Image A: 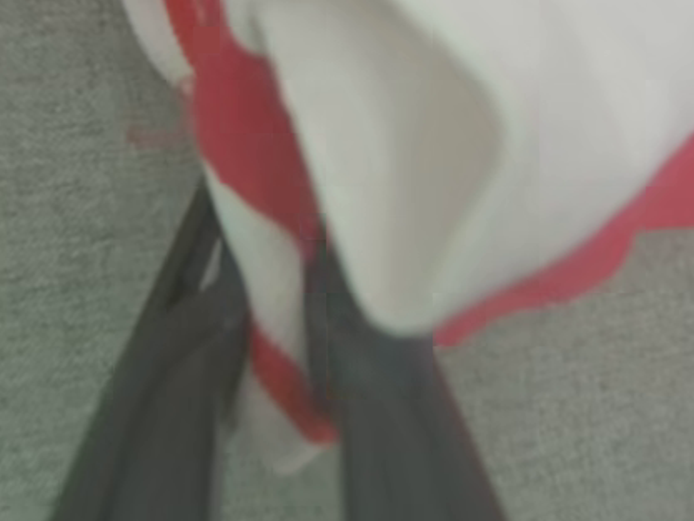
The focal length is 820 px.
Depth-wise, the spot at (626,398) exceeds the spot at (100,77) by 0.038 meters.
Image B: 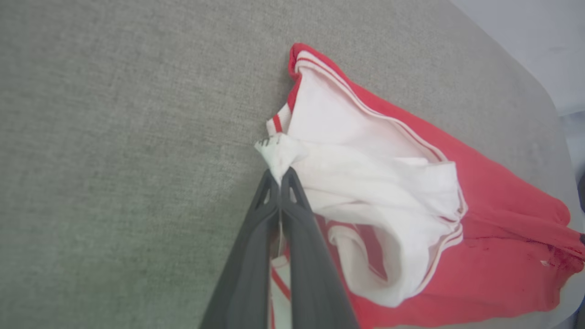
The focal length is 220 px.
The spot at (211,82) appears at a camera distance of 0.131 meters.
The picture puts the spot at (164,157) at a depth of 0.114 meters.
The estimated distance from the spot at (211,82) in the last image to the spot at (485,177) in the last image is 0.272 meters.
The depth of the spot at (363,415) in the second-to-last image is 0.072 meters.
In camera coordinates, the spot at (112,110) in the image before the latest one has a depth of 0.126 meters.
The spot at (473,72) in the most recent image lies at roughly 0.275 meters from the camera.
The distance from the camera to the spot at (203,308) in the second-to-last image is 0.080 meters.
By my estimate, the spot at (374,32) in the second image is 0.204 meters from the camera.
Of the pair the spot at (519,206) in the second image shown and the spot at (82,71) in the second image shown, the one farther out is the spot at (519,206) in the second image shown.
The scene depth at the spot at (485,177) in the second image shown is 0.225 meters.
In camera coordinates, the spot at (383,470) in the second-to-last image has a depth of 0.069 meters.
